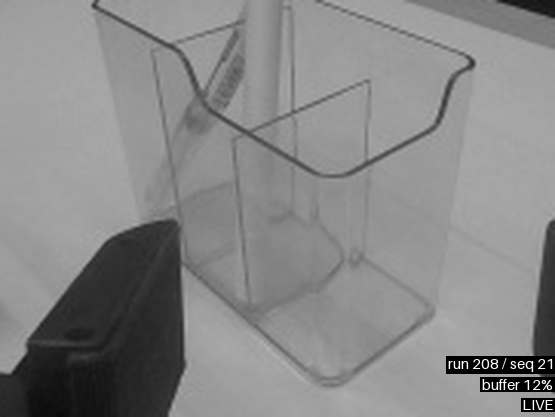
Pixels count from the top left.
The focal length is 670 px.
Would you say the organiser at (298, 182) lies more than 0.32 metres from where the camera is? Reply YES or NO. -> NO.
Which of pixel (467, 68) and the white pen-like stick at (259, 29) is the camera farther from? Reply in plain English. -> For pixel (467, 68) versus the white pen-like stick at (259, 29), the deeper object is the white pen-like stick at (259, 29).
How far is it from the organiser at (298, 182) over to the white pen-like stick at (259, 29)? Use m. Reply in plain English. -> The 3D distance between the organiser at (298, 182) and the white pen-like stick at (259, 29) comes to 0.078 metres.
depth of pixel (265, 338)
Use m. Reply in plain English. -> From the lens, pixel (265, 338) is about 0.244 metres away.
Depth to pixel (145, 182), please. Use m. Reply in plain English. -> The distance between the lens and pixel (145, 182) is 0.272 metres.
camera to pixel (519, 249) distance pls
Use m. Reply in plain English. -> The distance from the camera to pixel (519, 249) is 0.281 metres.
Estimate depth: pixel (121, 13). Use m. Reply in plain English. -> The range from the camera to pixel (121, 13) is 0.249 metres.
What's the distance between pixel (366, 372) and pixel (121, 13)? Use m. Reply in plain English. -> A straight line from pixel (366, 372) to pixel (121, 13) would be 0.158 metres long.
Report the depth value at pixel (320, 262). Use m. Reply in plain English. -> The camera sees pixel (320, 262) at a depth of 0.192 metres.
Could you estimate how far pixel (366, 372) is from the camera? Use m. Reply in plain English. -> Relative to the camera, pixel (366, 372) sits at a depth of 0.230 metres.
